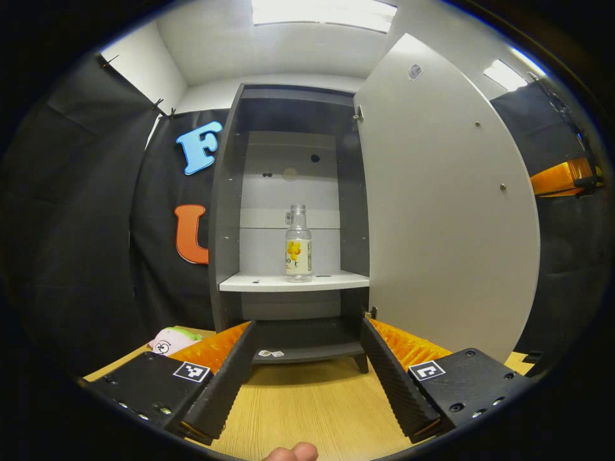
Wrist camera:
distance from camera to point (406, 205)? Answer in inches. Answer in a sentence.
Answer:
The distance between the camera and point (406, 205) comes out to 12.1 in.
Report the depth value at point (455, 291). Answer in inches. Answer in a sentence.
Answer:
The picture puts point (455, 291) at a depth of 7.8 in.
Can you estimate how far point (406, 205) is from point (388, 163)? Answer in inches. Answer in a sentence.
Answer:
In the real scene, point (388, 163) and point (406, 205) are separated by 4.3 in, point to point.
